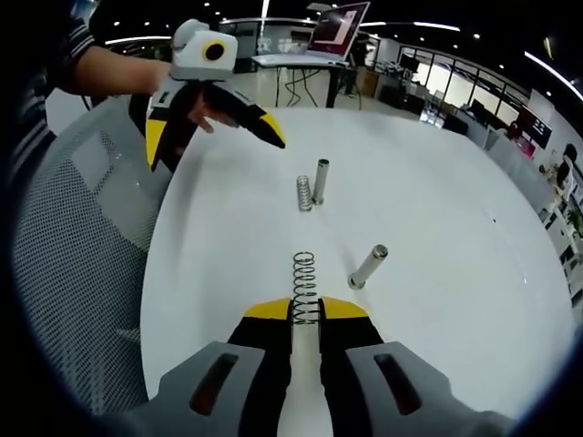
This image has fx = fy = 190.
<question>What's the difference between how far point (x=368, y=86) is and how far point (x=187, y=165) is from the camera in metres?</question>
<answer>3.48 meters</answer>
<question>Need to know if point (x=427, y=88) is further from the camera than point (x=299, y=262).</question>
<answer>yes</answer>
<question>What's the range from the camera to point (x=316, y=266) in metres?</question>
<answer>0.18 meters</answer>
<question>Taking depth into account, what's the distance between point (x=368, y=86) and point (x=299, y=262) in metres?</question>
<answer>5.10 meters</answer>
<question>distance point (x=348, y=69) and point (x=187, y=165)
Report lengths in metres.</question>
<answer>0.53 meters</answer>
